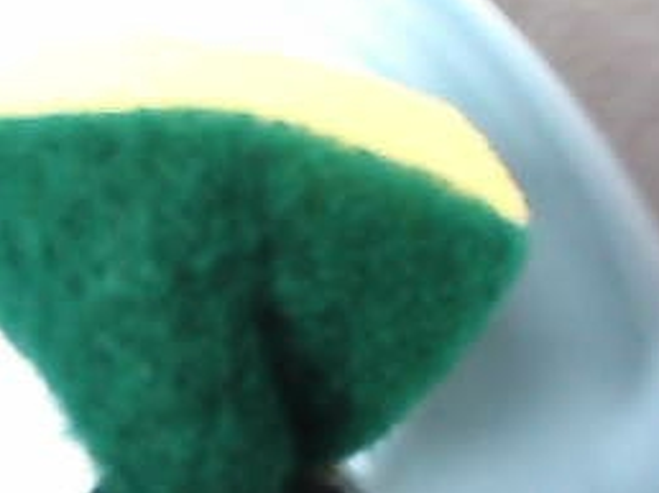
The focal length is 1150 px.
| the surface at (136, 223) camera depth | 97 millimetres |
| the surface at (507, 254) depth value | 113 millimetres |
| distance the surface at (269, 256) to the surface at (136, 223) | 13 millimetres |
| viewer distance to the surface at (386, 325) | 109 millimetres |
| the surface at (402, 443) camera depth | 299 millimetres |
